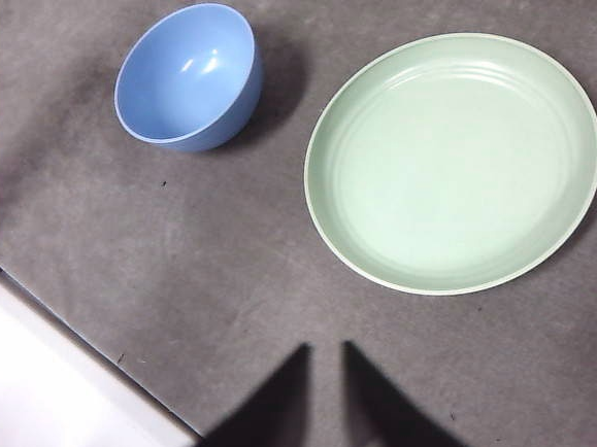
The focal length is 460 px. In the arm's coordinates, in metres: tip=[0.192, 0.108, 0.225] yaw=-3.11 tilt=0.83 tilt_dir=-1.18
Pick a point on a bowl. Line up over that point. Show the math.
Bowl: pixel (188, 77)
Going straight down, the gripper lands at: (438, 406)
Offset right in the picture ≈ -0.204 m
Offset up in the picture ≈ 0.298 m
Picture right, in the arm's axes = (cos(yaw), sin(yaw)) = (cos(-3.11), sin(-3.11)) = (-1.000, -0.032)
Picture up, in the arm's axes = (-sin(yaw), cos(yaw)) = (0.032, -1.000)
Move = offset right × picture right + offset up × picture up = -0.204 × (-1.000, -0.032) + 0.298 × (0.032, -1.000) = (0.214, -0.291) m
New position = tip + move = (0.192, 0.108) + (0.214, -0.291) = (0.406, -0.183) m
Length of the move = √(0.214² + (-0.291)²) = 0.361 m
Lined up before moving (within 0.02 m)? 0.361 ≥ 0.02, so no
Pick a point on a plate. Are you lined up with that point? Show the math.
Plate: pixel (453, 163)
Going straight down, the gripper lands at: (438, 406)
Offset right in the picture ≈ 0.027 m
Offset up in the picture ≈ 0.170 m
Picture right, in the arm's axes = (cos(yaw), sin(yaw)) = (cos(-3.11), sin(-3.11)) = (-1.000, -0.032)
Picture up, in the arm's axes = (-sin(yaw), cos(yaw)) = (0.032, -1.000)
Move = offset right × picture right + offset up × picture up = 0.027 × (-1.000, -0.032) + 0.170 × (0.032, -1.000) = (-0.022, -0.171) m
New position = tip + move = (0.192, 0.108) + (-0.022, -0.171) = (0.170, -0.063) m
Length of the move = √((-0.022)² + (-0.171)²) = 0.172 m
Lined up (within 0.02 m)? 0.172 ≥ 0.02, so no
